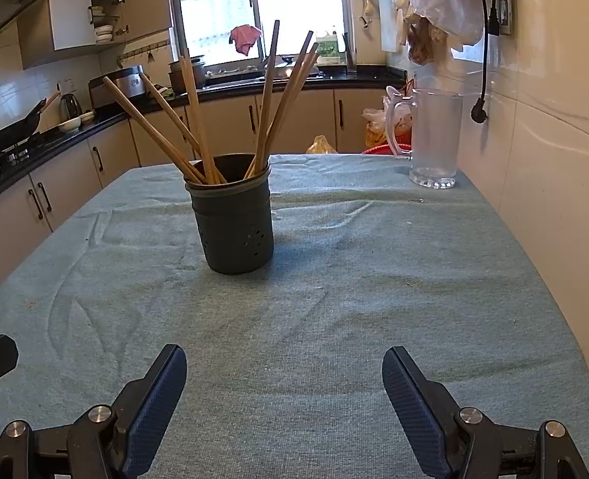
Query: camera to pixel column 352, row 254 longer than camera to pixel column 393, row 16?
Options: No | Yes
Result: No
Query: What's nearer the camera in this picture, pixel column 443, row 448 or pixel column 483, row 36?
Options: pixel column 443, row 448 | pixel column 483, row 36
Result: pixel column 443, row 448
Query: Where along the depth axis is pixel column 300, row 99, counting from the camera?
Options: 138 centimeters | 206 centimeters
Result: 138 centimeters
